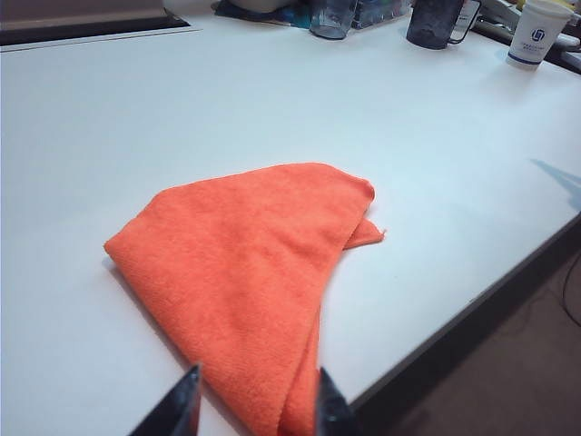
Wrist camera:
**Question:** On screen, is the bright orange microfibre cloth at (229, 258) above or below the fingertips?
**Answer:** Above.

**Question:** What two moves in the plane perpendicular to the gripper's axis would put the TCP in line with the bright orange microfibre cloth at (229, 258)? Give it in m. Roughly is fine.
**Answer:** 0.04m to the left; 0.08m down.

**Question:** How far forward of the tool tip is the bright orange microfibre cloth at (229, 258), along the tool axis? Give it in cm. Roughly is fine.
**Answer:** 16cm.

